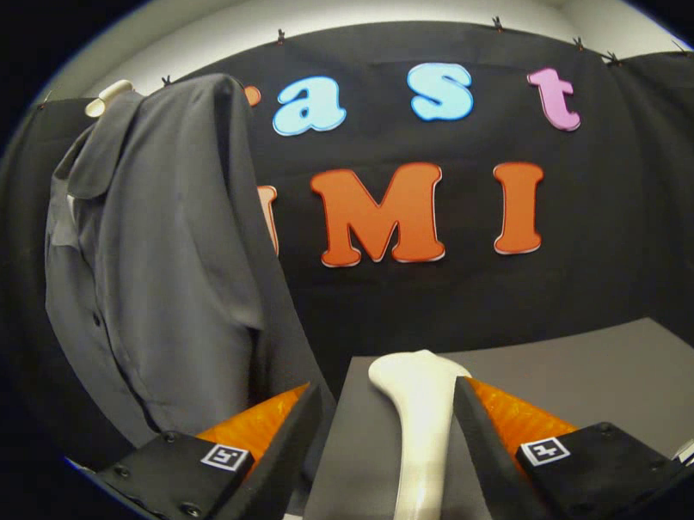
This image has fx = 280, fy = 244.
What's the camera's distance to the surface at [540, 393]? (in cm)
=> 22.6cm.
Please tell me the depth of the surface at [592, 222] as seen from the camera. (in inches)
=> 26.7in.
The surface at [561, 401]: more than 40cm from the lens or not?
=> No.
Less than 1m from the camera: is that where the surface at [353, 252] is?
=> Yes.
